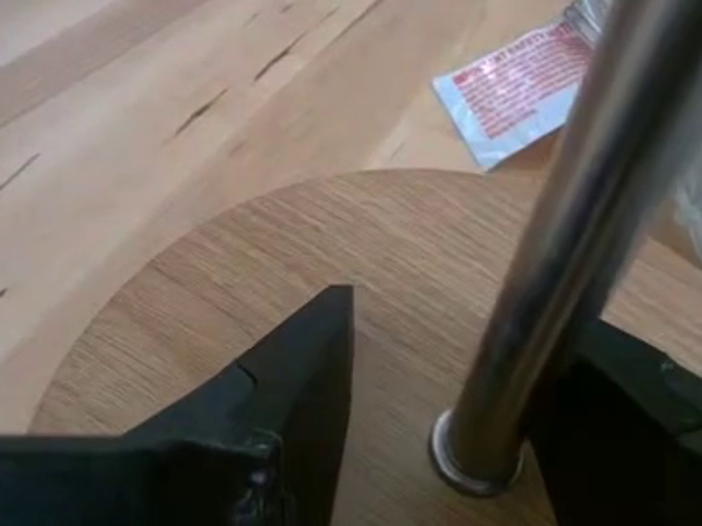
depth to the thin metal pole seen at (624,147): 5.4 cm
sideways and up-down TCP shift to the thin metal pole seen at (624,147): right: 1.2 cm / up: 4.2 cm
